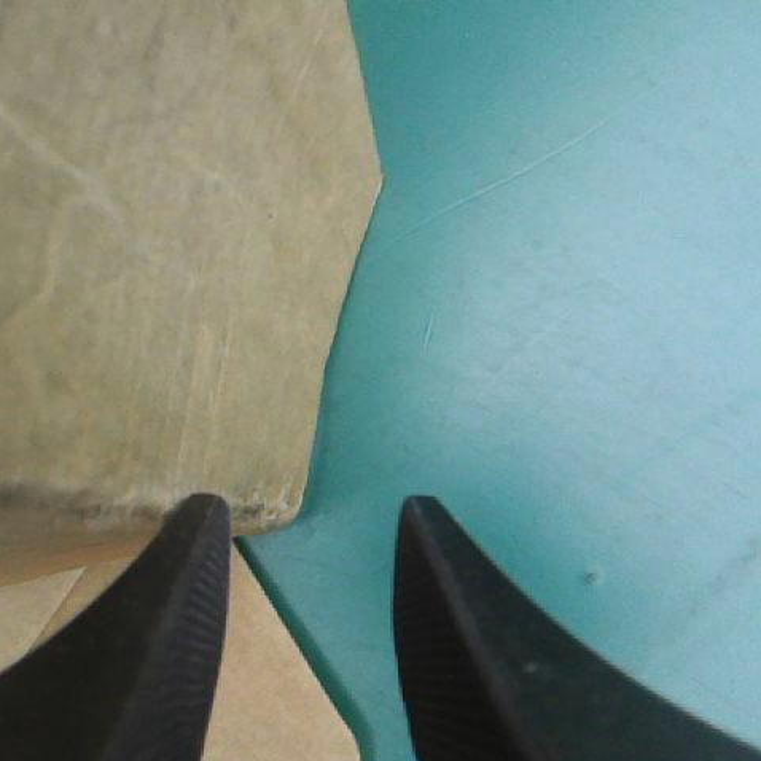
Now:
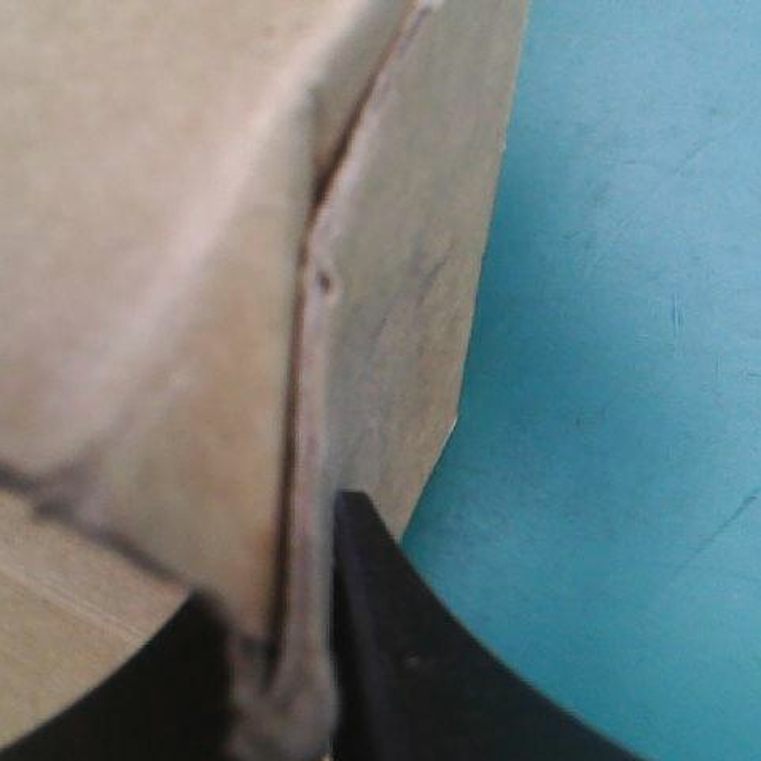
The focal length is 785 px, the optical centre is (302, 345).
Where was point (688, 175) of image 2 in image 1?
[458, 197]
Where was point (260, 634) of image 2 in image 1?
on the gripper
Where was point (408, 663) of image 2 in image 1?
on the gripper
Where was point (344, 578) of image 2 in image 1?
on the gripper
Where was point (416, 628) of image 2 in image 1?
on the gripper
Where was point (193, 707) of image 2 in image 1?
on the gripper
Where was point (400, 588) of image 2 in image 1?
on the gripper
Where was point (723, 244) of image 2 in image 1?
[469, 270]
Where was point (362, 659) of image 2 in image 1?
on the gripper
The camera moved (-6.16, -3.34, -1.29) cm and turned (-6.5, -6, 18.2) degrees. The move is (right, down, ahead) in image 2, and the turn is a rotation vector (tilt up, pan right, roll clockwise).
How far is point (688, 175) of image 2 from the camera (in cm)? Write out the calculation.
In image 1: (458, 197)
Lens distortion: small
Corrected for the turn = (458, 197) rotated by (6.5, 6, -18.2) degrees = (478, 41)
Shift in x = 478 − 688 = -210 px
Pixels from centre = 478 − 302 = 176 px
Depth = (focal length × move right − pixels from centre × move ahead) ÷ shift = (785 × (-6.16) − 176 × (-1.29)) ÷ (-210) = (-4835.6 − (-227.04)) ÷ (-210) = -4608.56 ÷ (-210) = 21.9 cm
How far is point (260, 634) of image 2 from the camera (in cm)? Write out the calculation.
In image 1: it moves with the camera, so can't triangulate
Estimated depth ≈ 8.1 cm
